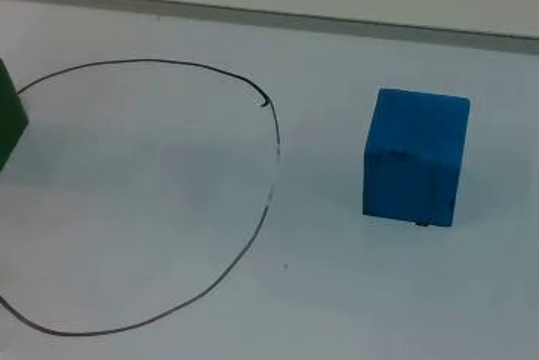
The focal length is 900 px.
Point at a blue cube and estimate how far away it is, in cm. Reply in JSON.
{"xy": [413, 150], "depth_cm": 45.7}
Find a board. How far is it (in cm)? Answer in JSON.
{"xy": [154, 184], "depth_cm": 51.3}
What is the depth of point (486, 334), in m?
0.447
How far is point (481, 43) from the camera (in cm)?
59.7
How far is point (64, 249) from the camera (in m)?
0.482
